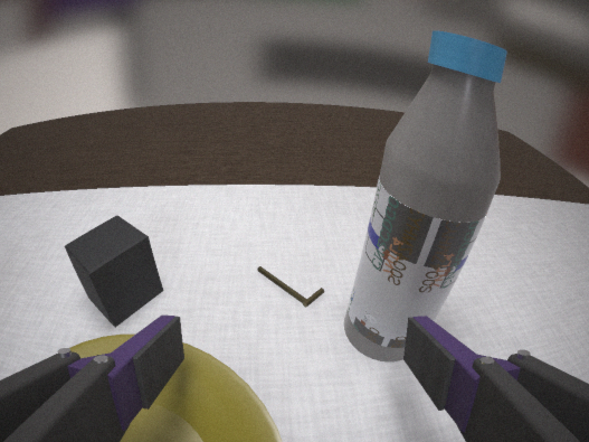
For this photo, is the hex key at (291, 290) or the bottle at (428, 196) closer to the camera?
bottle
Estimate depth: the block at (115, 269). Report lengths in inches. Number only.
6.1
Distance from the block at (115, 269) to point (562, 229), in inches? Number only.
18.6
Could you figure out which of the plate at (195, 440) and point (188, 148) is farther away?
point (188, 148)
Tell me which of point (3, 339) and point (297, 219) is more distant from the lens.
point (297, 219)
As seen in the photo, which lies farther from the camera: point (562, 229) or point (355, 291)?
point (562, 229)
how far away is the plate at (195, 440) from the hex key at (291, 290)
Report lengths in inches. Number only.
4.4
